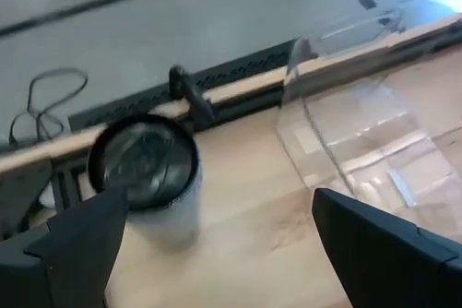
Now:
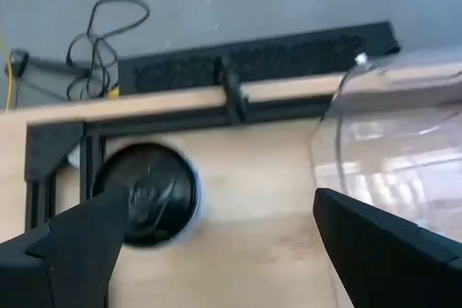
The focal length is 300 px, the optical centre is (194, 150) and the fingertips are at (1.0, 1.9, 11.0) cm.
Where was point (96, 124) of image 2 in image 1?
[64, 159]
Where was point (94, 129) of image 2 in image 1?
[63, 164]
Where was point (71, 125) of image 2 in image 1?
[36, 166]
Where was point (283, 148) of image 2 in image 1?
[254, 139]
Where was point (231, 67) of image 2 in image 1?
[187, 77]
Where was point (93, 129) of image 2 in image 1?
[62, 164]
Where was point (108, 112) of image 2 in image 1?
[75, 143]
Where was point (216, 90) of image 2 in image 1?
[177, 102]
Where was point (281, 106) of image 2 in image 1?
[241, 102]
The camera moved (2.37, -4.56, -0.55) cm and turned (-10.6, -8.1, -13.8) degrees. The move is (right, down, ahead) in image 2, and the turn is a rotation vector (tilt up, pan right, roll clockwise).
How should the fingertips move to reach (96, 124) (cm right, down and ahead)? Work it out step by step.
In image 1: (64, 159)
Lens distortion: small
With the camera's turn undone = (64, 159) rotated by (10.6, 8.1, 13.8) degrees = (118, 79)
Disparity in y = 79 - 124 = -45 px
Pixels from centre = 79 - 150 = -71 px
Depth = (focal length × move down - pixels from centre × move ahead) / disparity = (300 × (-4.56) - (-71) × (-0.55)) / (-45) = (-1368 - 39.05) / (-45) = -1407.05 / (-45) = 31.3 cm
Right of the camera = (x - centre x) × depth / focal length = (96 - 194) × 31.3 / 300 = -10.2 cm
Down from the camera = (y - centre y) × depth / focal length = (124 - 150) × 31.3 / 300 = -2.7 cm
From the fingertips = (right, down, depth) - fingertips = (-10.2, -2.7, 31.3) - (1.0, 1.9, 11.0) = (-11.2, -4.6, 20.3) cm
Between the fingers? no
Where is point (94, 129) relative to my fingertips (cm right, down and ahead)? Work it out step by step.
In image 1: (63, 164)
Lens distortion: small
With the camera's turn undone = (63, 164) rotated by (10.6, 8.1, 13.8) degrees = (116, 84)
Disparity in y = 84 - 129 = -45 px
Pixels from centre = 84 - 150 = -66 px
Depth = (focal length × move down - pixels from centre × move ahead) / disparity = (300 × (-4.56) - (-66) × (-0.55)) / (-45) = (-1368 - 36.3) / (-45) = -1404.3 / (-45) = 31.2 cm
Right of the camera = (x - centre x) × depth / focal length = (94 - 194) × 31.2 / 300 = -10.4 cm
Down from the camera = (y - centre y) × depth / focal length = (129 - 150) × 31.2 / 300 = -2.2 cm
From the fingertips = (right, down, depth) - fingertips = (-10.4, -2.2, 31.2) - (1.0, 1.9, 11.0) = (-11.4, -4.1, 20.2) cm
Between the fingers? no
